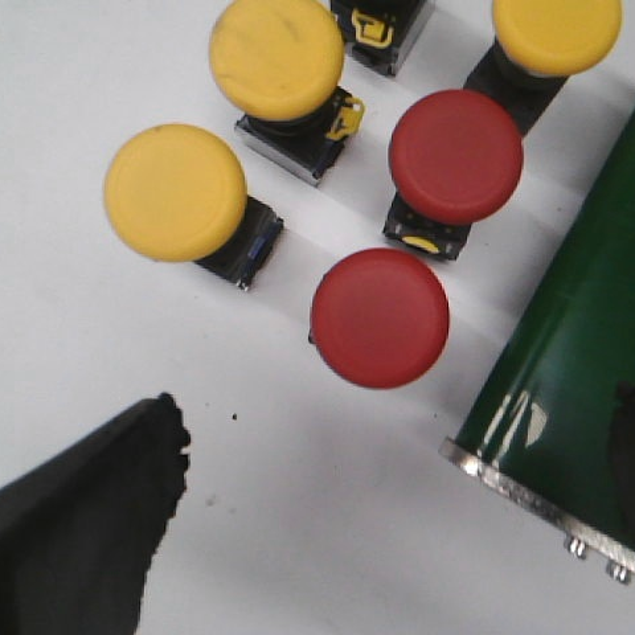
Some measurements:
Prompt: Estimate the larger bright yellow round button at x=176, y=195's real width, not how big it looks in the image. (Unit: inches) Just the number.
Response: 1.5

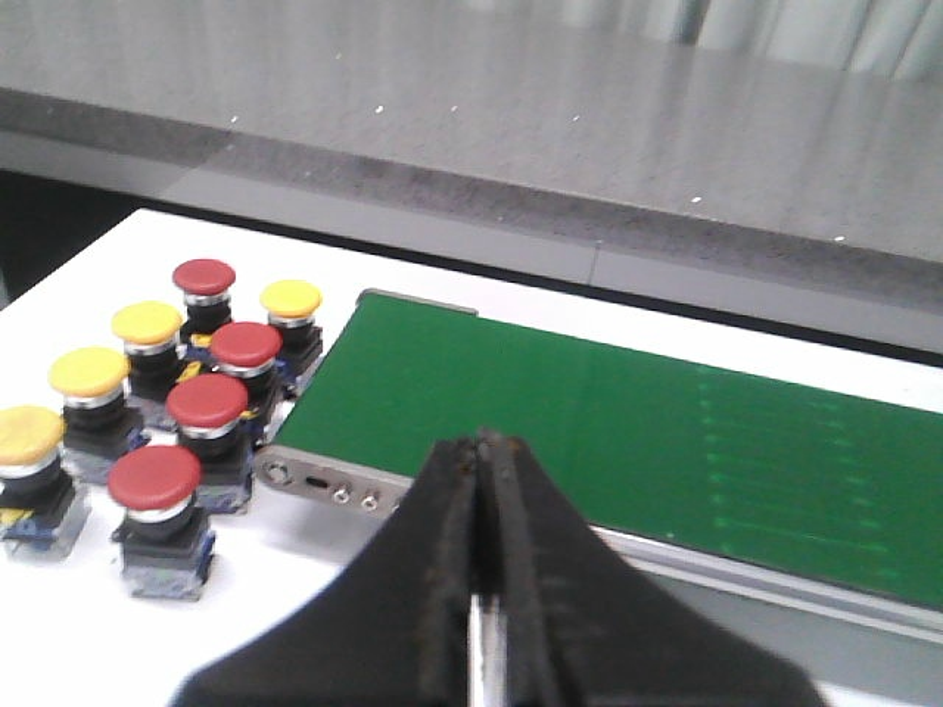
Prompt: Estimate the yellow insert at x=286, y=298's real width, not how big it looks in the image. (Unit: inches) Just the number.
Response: 1.4

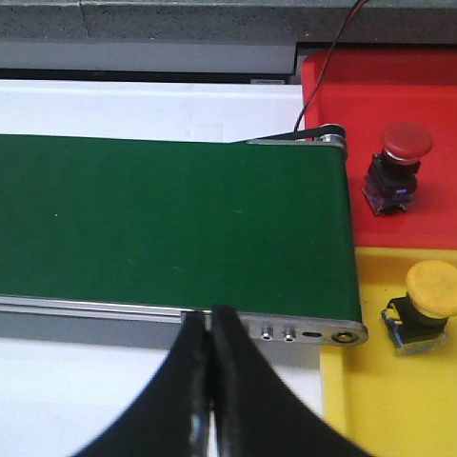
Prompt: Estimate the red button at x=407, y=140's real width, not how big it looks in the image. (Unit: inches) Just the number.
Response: 1.4

